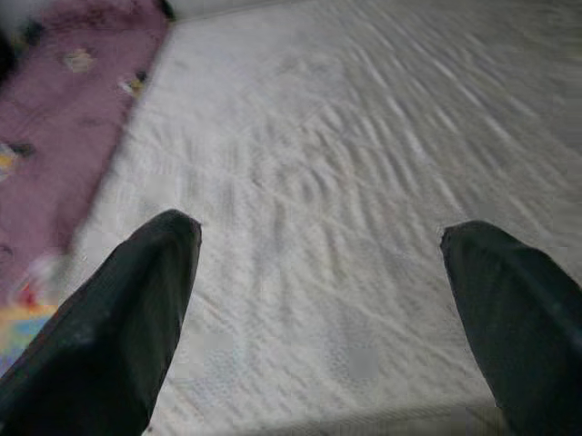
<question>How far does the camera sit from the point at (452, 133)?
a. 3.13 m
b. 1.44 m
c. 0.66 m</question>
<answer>c</answer>
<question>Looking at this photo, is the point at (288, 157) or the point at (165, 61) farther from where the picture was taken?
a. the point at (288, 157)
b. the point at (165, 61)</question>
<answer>b</answer>
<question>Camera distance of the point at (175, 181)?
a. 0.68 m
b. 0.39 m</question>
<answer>a</answer>
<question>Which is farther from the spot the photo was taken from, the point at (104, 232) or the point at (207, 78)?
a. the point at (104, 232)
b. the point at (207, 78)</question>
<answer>b</answer>
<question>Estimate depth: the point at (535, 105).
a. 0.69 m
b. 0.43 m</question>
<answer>a</answer>
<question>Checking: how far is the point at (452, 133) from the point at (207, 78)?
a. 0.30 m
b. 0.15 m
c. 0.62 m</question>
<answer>c</answer>
